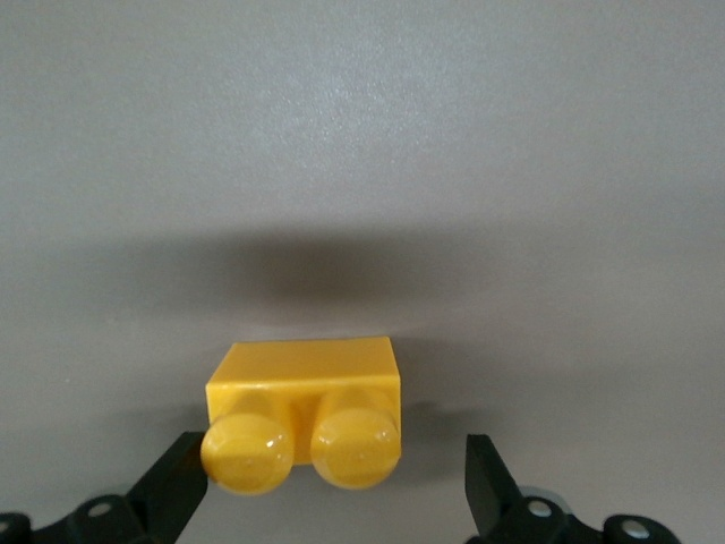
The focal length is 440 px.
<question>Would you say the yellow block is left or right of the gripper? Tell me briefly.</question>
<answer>left</answer>
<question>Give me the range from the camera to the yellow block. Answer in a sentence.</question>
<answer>I'd estimate 14.2 cm.</answer>
